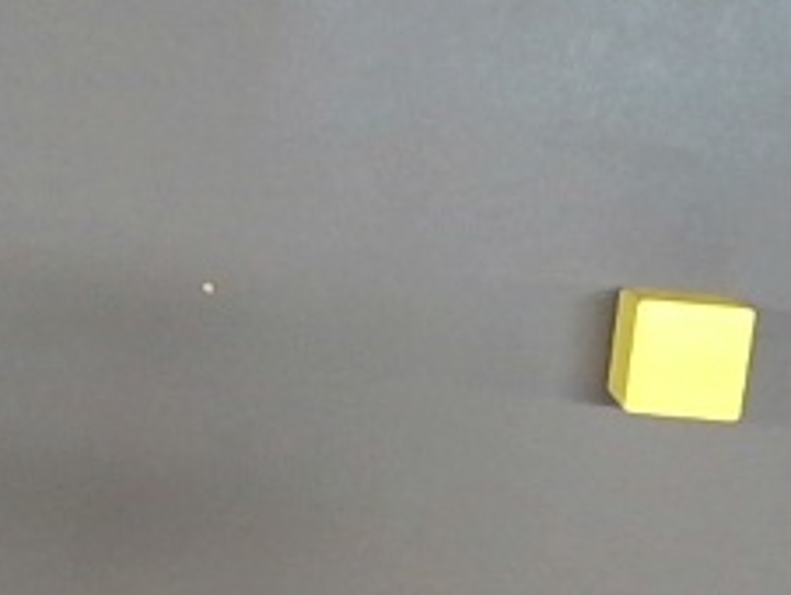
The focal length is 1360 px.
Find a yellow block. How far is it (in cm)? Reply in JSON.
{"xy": [677, 344], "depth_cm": 57.5}
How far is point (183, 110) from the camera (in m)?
0.611
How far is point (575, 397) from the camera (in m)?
0.628
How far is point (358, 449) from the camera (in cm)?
63.9
